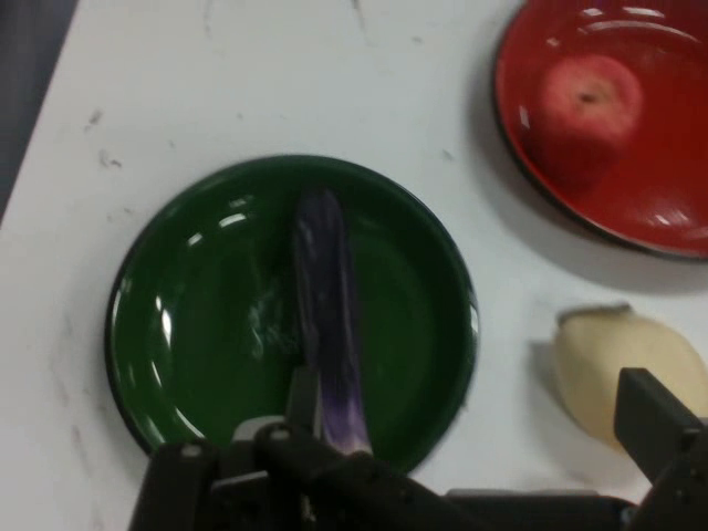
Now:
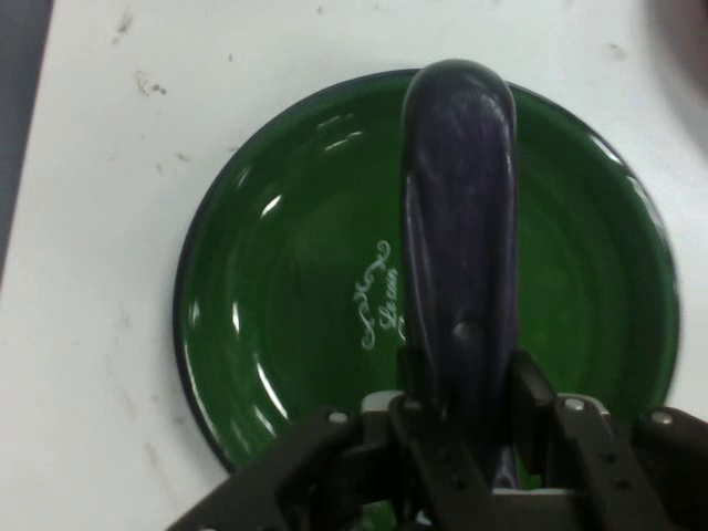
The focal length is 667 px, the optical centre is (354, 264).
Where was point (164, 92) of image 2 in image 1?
[119, 165]
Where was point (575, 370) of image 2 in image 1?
[411, 375]
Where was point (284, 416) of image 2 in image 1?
[186, 405]
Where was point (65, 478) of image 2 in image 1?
[5, 450]
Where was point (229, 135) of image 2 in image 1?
[165, 198]
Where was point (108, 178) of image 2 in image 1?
[69, 224]
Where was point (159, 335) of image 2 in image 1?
[94, 342]
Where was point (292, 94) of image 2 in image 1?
[216, 171]
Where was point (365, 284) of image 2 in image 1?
[258, 308]
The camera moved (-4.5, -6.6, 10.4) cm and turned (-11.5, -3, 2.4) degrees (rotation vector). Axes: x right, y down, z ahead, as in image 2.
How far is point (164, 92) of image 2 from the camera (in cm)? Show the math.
In image 1: (119, 165)
Lens distortion: small
Without the rotation = (119, 165) rotated by (11.5, 3, -2.4) degrees = (140, 35)
Shift in y = 35 - 92 = -57 px
Pixels from centre = 35 - 264 = -229 px
Depth = (focal length * move down - pixels from centre * move ahead) / shift = (667 * (-6.6) - (-229) * 10.4) / (-57) = (-4402.2 - (-2381.6)) / (-57) = -2020.6 / (-57) = 35.4 cm
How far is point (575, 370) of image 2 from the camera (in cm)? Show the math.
In image 1: (411, 375)
Lens distortion: small
Without the rotation = (411, 375) rotated by (11.5, 3, -2.4) degrees = (447, 237)
Shift in y = 237 - 370 = -133 px
Pixels from centre = 237 - 264 = -27 px
Depth = (focal length * move down - pixels from centre * move ahead) / shift = (667 * (-6.6) - (-27) * 10.4) / (-133) = (-4402.2 - (-280.8)) / (-133) = -4121.4 / (-133) = 31.0 cm
